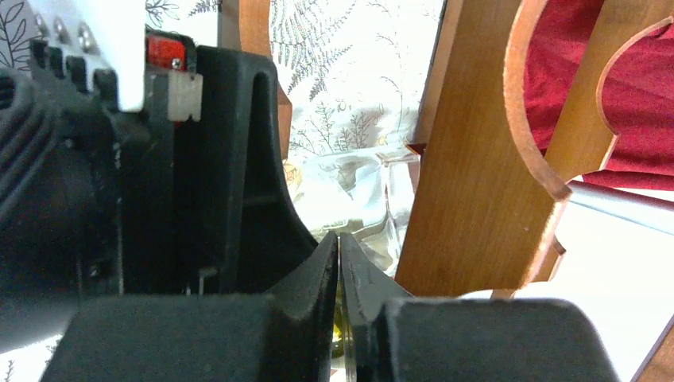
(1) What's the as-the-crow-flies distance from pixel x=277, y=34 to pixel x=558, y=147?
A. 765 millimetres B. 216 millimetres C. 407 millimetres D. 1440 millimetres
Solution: B
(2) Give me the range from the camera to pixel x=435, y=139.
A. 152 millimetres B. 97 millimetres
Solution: B
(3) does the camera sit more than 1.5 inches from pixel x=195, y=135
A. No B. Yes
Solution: B
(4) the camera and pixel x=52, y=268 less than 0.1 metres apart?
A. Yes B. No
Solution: A
